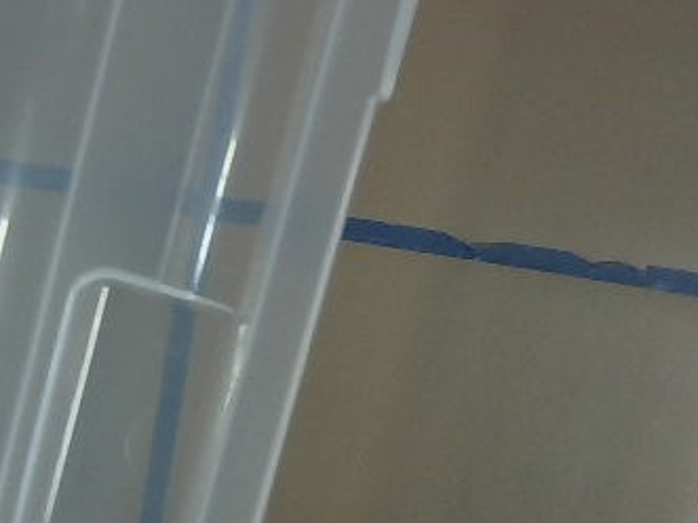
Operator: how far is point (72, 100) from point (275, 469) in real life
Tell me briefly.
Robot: The straight-line distance between point (275, 469) and point (72, 100) is 17.5 centimetres.
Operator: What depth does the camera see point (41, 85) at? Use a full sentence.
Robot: The distance from the camera to point (41, 85) comes out to 38.1 centimetres.
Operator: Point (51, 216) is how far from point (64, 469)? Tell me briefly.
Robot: The 3D distance between point (64, 469) and point (51, 216) comes to 10.8 centimetres.
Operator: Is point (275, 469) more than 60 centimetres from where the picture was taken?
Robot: no
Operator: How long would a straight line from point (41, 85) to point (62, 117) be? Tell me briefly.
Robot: The distance separating point (41, 85) and point (62, 117) is roughly 1.5 centimetres.
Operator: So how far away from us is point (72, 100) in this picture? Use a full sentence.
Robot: Relative to the camera, point (72, 100) sits at a depth of 38.3 centimetres.
